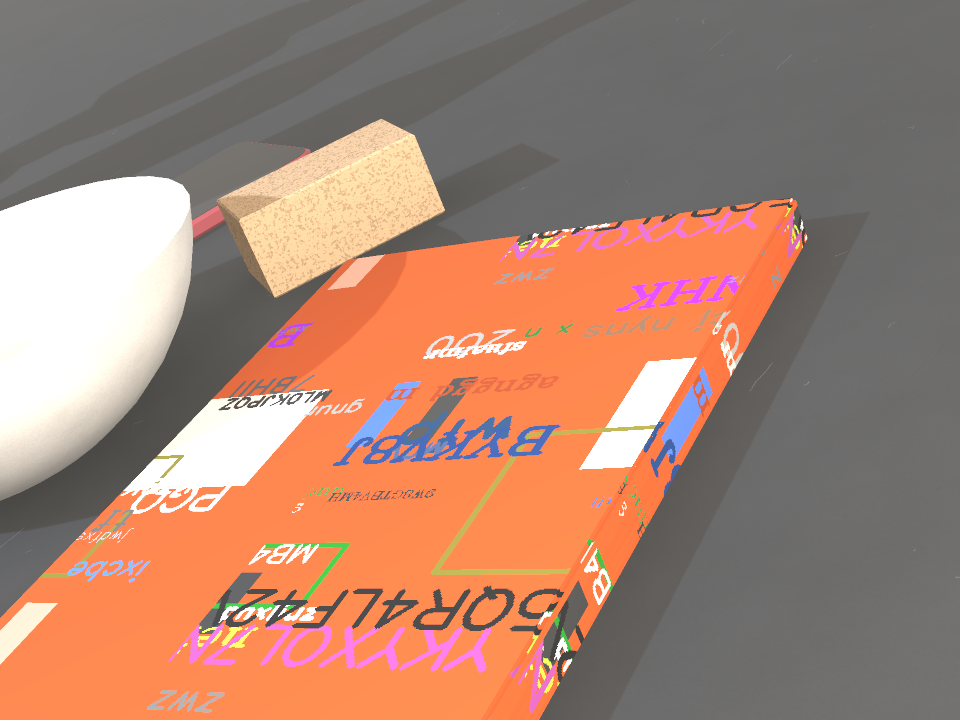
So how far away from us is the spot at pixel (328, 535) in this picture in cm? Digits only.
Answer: 41.3
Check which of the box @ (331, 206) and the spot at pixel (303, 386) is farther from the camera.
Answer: box @ (331, 206)
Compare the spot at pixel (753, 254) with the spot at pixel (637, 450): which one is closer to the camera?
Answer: spot at pixel (637, 450)
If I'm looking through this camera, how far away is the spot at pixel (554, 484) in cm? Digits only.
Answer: 39.4
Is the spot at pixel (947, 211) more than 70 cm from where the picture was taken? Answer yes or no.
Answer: No
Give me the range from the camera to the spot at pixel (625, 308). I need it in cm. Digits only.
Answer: 46.5
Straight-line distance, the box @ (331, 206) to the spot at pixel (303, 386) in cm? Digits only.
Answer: 13.2
